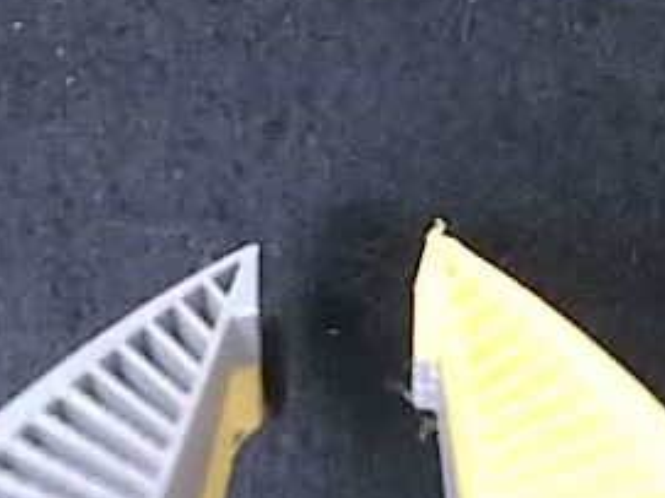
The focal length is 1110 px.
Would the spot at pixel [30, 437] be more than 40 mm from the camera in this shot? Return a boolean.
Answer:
true
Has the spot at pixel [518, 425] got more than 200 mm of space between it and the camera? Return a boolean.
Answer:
false
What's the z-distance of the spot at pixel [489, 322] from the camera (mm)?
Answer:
approximately 106 mm
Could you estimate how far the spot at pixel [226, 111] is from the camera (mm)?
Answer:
approximately 125 mm
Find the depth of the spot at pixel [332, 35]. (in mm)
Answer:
approximately 122 mm
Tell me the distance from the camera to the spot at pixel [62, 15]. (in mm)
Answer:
approximately 126 mm
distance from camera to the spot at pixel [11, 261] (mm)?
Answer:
approximately 131 mm
